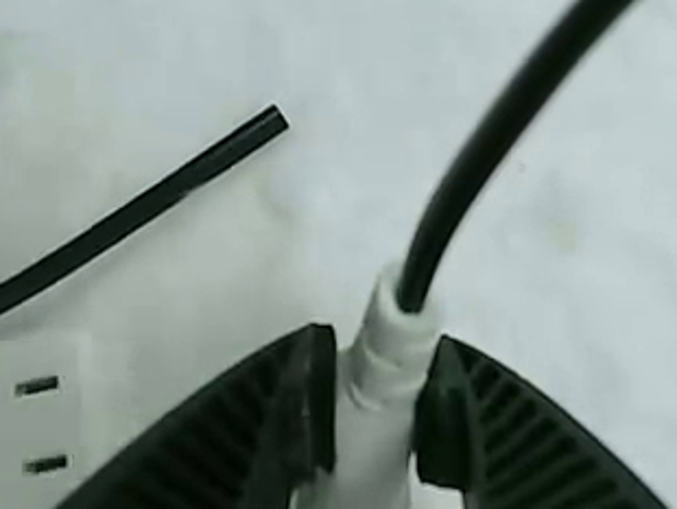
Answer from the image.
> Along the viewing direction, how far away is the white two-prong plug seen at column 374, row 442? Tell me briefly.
Maybe 13.2 centimeters.
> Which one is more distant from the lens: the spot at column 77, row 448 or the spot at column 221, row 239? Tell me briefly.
The spot at column 221, row 239 is further.
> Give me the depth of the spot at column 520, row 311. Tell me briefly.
Somewhere near 15.9 centimeters.
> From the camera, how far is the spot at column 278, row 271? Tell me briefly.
Maybe 17.0 centimeters.
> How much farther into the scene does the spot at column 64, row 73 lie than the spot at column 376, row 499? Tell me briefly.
By about 5.0 centimeters.
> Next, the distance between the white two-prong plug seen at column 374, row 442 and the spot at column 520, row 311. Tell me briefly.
Estimated: 4.0 centimeters.
